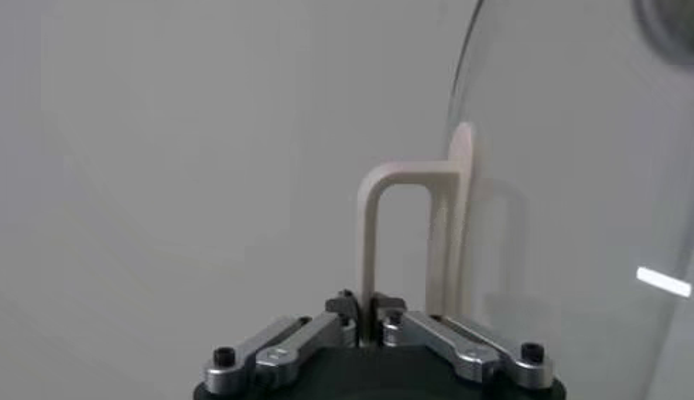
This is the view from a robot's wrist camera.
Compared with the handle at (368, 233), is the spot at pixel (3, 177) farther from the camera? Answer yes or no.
Yes.
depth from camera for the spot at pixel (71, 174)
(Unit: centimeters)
58.5 centimeters.
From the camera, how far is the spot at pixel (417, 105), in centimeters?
52.4 centimeters.
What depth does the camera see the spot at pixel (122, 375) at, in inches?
24.7 inches.
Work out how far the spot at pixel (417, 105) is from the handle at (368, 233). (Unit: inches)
12.9 inches.
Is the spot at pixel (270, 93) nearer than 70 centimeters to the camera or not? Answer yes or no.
Yes.
